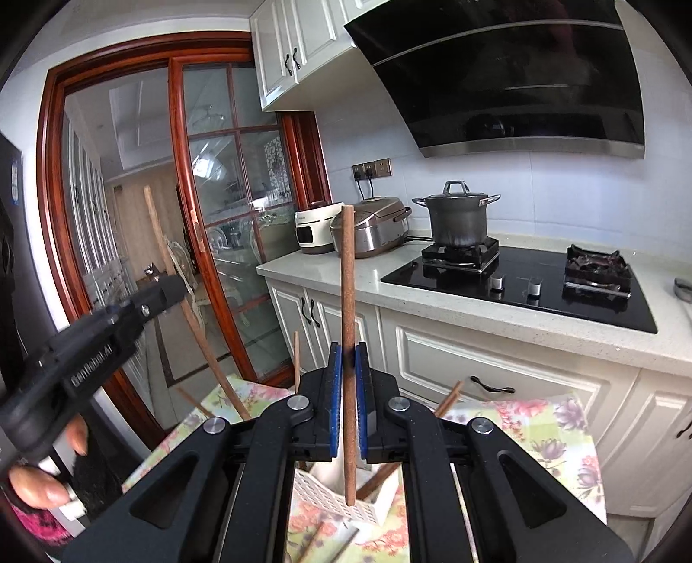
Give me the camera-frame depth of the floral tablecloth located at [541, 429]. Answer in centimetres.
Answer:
About 31.2 cm.
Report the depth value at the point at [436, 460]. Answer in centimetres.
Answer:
The point at [436, 460] sits about 5.3 cm away.
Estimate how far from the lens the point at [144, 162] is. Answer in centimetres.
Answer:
The depth is 325.5 cm.
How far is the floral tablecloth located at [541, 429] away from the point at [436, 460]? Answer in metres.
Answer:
approx 0.446 m
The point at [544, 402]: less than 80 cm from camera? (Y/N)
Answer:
Y
